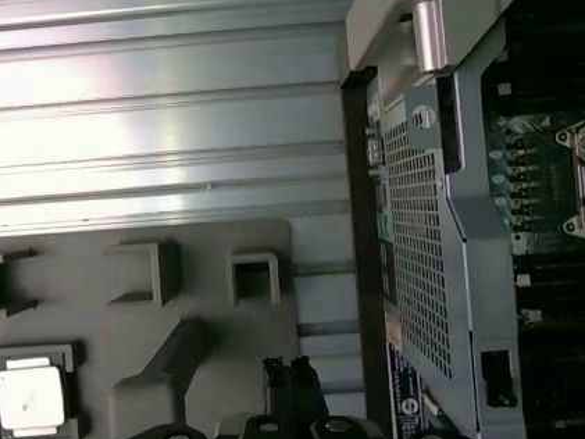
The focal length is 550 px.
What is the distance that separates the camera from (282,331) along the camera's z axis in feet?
1.180

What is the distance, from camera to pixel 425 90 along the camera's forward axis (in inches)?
8.26

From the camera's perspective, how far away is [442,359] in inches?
9.27

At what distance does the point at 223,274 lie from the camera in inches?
14.05

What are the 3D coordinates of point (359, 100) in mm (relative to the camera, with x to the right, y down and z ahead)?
(41, -74, 342)

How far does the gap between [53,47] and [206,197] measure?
145mm

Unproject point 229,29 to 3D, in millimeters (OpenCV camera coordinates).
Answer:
(-41, -125, 356)

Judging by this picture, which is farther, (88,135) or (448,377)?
(88,135)

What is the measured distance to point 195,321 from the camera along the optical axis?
35.2 centimetres

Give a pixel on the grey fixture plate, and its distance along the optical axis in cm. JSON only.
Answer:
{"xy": [216, 329], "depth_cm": 35.8}

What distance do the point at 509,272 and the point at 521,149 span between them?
6.86 inches

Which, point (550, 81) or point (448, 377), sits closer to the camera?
point (448, 377)

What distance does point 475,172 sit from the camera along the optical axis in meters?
0.211

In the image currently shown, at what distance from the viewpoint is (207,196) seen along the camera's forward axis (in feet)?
1.181

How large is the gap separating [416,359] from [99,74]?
0.862 ft

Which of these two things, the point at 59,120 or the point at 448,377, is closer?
the point at 448,377

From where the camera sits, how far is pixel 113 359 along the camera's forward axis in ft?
1.163

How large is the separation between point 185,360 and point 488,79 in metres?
0.243

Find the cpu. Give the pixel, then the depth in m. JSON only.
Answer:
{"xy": [31, 395], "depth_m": 0.339}
